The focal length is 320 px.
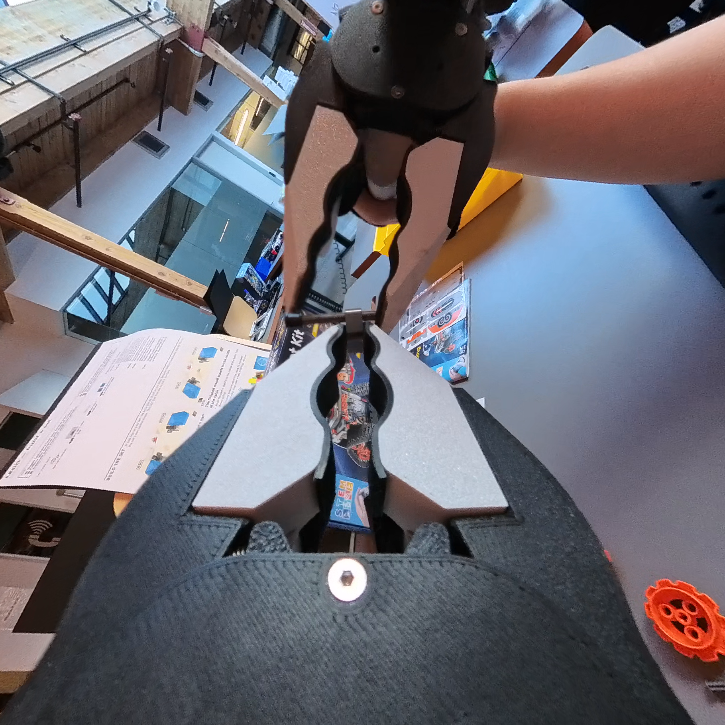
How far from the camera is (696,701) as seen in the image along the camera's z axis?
0.662ft

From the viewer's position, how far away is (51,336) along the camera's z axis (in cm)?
388.5

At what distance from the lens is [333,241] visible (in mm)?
4434

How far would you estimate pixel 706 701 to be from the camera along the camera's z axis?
7.82 inches

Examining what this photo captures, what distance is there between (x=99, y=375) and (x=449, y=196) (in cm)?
66.5

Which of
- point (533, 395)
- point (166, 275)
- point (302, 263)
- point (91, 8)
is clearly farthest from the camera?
point (91, 8)

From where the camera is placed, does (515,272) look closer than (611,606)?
No

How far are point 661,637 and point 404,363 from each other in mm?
278

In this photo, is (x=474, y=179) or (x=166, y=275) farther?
(x=166, y=275)

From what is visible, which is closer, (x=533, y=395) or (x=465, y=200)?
(x=465, y=200)

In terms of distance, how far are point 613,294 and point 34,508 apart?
4642 millimetres

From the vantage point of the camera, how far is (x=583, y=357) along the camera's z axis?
0.335m

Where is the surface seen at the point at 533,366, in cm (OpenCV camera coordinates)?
(20.0, 0.4, 37.9)

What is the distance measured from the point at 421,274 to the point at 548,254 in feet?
1.187

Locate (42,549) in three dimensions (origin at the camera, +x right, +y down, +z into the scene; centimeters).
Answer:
(-308.9, 180.3, 309.4)

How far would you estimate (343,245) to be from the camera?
3927mm

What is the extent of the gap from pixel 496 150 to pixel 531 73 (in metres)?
0.624

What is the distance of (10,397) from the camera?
3.066 meters

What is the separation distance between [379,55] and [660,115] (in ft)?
0.629

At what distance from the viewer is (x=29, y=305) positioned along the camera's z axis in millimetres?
3447

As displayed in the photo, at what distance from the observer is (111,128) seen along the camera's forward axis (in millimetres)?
4823

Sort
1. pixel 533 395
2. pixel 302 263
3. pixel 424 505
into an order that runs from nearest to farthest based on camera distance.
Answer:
pixel 424 505
pixel 302 263
pixel 533 395

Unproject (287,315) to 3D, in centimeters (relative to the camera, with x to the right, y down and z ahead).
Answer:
(-3.5, -2.2, 15.1)
